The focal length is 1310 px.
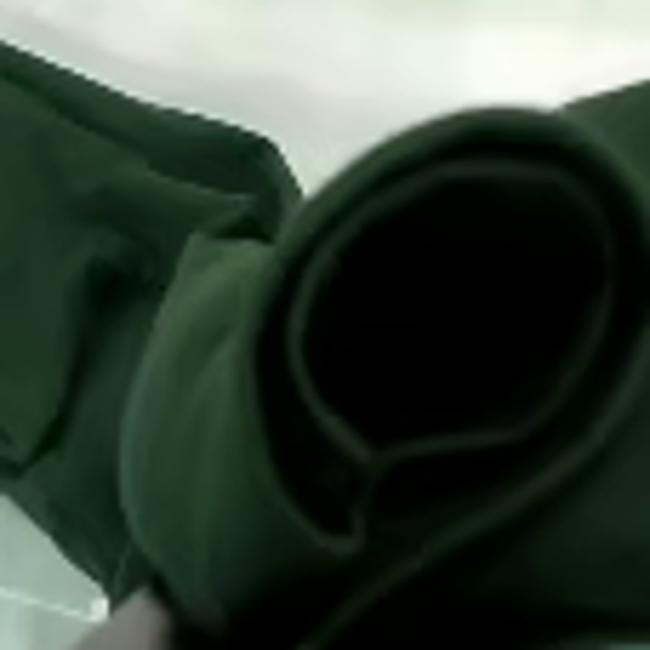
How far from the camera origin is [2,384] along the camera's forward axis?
1.557ft

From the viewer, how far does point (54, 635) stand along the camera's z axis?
1.574 feet

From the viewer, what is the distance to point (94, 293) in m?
0.474

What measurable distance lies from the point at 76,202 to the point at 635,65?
0.680ft

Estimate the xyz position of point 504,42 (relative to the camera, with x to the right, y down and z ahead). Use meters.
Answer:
(0.065, -0.103, 0.480)

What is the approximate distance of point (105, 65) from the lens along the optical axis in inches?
20.98

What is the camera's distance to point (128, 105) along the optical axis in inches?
19.63

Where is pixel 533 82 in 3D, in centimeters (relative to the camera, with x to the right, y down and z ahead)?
(7.4, -8.7, 47.4)

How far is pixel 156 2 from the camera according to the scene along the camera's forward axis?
0.530 meters

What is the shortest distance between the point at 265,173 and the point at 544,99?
0.339 ft

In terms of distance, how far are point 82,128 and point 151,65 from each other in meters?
0.049

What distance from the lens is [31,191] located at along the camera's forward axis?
49.2 cm

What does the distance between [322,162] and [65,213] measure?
0.099 m

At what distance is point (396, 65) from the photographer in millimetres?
493

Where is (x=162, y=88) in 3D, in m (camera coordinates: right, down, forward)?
(-0.065, -0.095, 0.522)

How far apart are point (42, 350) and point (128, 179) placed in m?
0.071

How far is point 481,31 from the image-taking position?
483 millimetres
